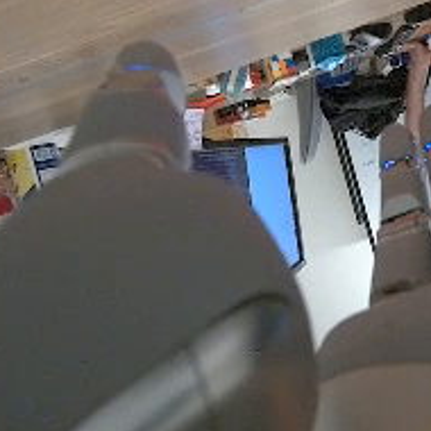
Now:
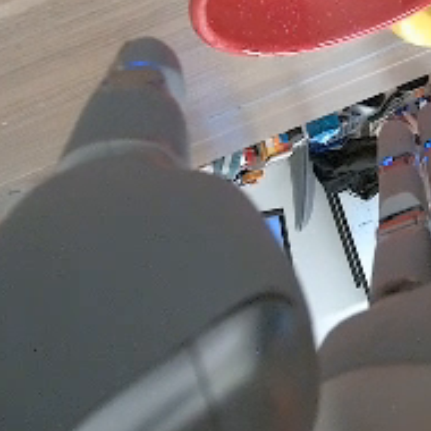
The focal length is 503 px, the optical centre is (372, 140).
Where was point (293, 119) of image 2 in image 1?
[298, 34]
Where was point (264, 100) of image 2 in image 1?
[267, 6]
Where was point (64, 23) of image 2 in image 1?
out of view
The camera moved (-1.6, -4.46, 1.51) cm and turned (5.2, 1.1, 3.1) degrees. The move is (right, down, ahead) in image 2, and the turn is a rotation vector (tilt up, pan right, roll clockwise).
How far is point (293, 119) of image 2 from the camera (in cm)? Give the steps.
In image 1: (298, 34)
Lens distortion: small, but non-square pixels can throw off triangulation
Depth by eye ~ 79.7 cm
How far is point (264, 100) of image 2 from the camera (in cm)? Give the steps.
In image 1: (267, 6)
Lens distortion: small, but non-square pixels can throw off triangulation
Depth by eye ~ 60.9 cm
